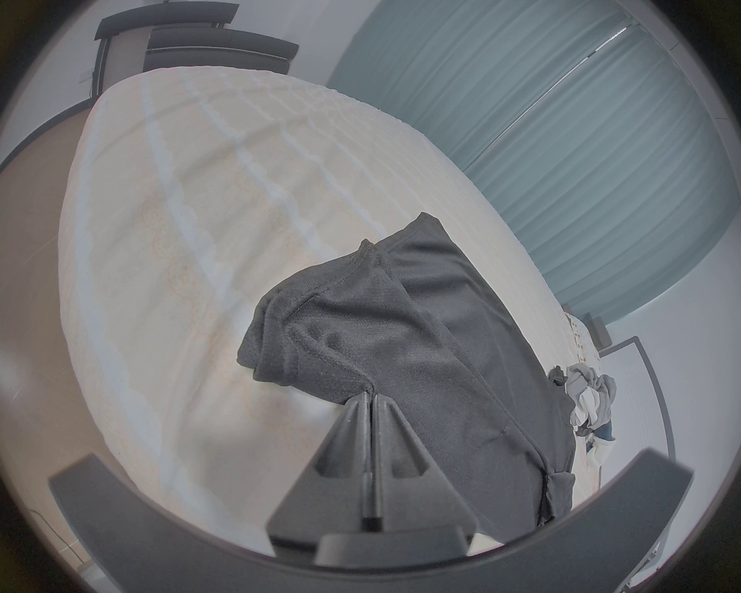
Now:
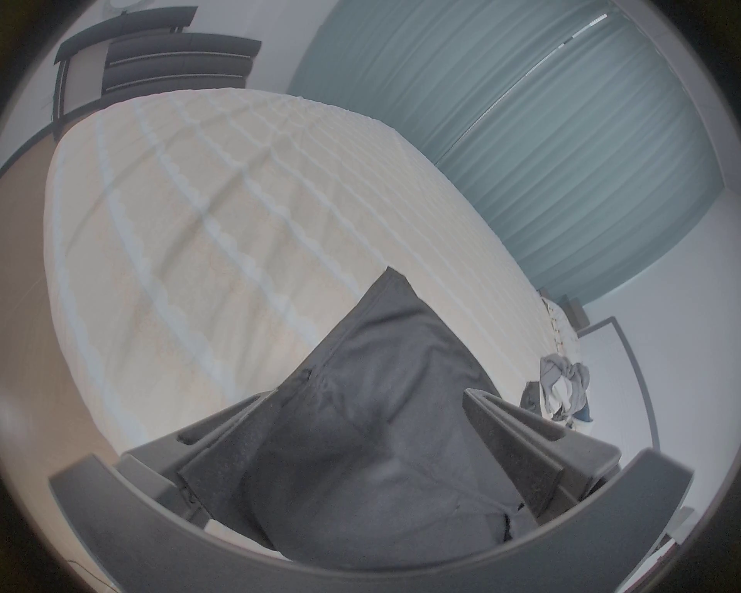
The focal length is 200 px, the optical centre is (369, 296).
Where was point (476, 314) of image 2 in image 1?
[506, 303]
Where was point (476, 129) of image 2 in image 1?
[504, 139]
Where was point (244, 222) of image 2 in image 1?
[277, 159]
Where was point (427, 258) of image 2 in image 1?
[457, 236]
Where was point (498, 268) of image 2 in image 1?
[524, 271]
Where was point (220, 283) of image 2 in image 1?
[242, 196]
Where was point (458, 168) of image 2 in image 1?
[485, 177]
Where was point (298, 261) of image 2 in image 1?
[327, 199]
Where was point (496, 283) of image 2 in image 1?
[524, 283]
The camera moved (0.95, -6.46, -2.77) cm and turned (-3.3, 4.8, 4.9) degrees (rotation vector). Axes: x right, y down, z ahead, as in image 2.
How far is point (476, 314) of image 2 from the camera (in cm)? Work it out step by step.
Match in image 1: (506, 303)
Lens distortion: too large to triangulate
Depth by eye ~ 37.6 cm
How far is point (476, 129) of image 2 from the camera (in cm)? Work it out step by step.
Match in image 1: (504, 139)
Lens distortion: too large to triangulate
Depth by eye ~ 101.6 cm
